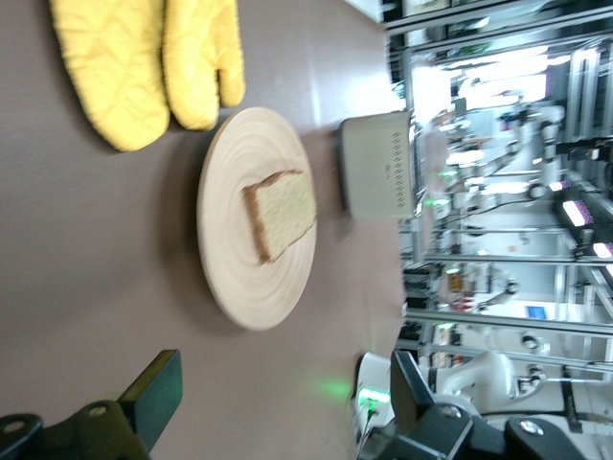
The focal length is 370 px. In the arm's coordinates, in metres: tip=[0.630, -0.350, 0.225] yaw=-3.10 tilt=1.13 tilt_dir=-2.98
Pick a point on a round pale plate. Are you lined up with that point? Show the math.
Round pale plate: pixel (256, 144)
Where the gripper would land if it went straight down: (5, 330)
Gap right in the image ≈ 0.287 m
Gap up in the image ≈ 0.195 m
Image right, in the arm's axes = (cos(yaw), sin(yaw)) = (cos(-3.10), sin(-3.10)) = (-0.999, -0.042)
Image up, in the arm's axes = (-sin(yaw), cos(yaw)) = (0.042, -0.999)
Move = gap right × image right + gap up × image up = 0.287 × (-0.999, -0.042) + 0.195 × (0.042, -0.999) = (-0.279, -0.207) m
New position = tip + move = (0.630, -0.350) + (-0.279, -0.207) = (0.351, -0.557) m
Length of the move = √((-0.279)² + (-0.207)²) = 0.347 m
Lined up (within 0.02 m)? 0.347 ≥ 0.02, so no
